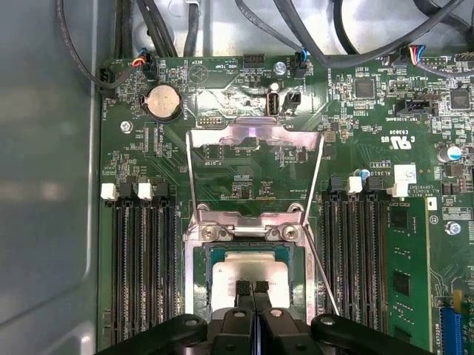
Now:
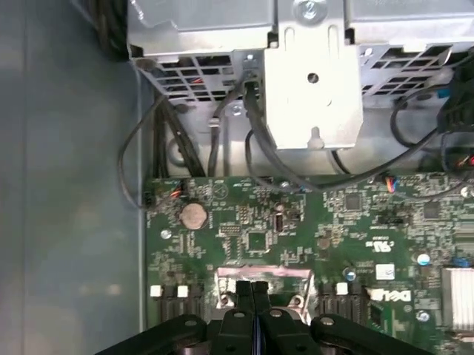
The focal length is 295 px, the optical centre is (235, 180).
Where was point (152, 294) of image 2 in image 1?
[103, 196]
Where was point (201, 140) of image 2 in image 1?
[177, 24]
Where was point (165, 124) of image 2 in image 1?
[132, 3]
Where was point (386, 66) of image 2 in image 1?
out of view
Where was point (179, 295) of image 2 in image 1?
[140, 196]
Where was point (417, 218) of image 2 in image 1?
[443, 108]
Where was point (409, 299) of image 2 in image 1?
[435, 207]
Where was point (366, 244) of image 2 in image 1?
[382, 139]
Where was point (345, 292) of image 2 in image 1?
[359, 189]
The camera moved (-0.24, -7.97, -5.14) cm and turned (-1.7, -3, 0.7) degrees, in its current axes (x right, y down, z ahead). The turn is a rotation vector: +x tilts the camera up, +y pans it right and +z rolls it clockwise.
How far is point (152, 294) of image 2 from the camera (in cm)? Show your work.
Same point in image 1: (103, 196)
Lens distortion: small
With the camera's turn undone = (103, 196) rotated by (1.7, 3, -0.7) degrees = (121, 188)
Parallax in y = 188 - 294 = -106 px
Pixels from centre = 188 - 180 = 8 px
Depth = (focal length * move down - pixels from centre * move ahead) / parallax = (295 * (-7.97) - 8 * (-5.14)) / (-106) = (-2351.15 - (-41.12)) / (-106) = -2310.03 / (-106) = 21.8 cm
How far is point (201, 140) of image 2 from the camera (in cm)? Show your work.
Same point in image 1: (177, 24)
Lens distortion: small
With the camera's turn undone = (177, 24) rotated by (1.7, 3, -0.7) degrees = (190, 15)
Parallax in y = 15 - 140 = -125 px
Pixels from centre = 15 - 180 = -165 px
Depth = (focal length * move down - pixels from centre * move ahead) / parallax = (295 * (-7.97) - (-165) * (-5.14)) / (-125) = (-2351.15 - 848.1) / (-125) = -3199.25 / (-125) = 25.6 cm
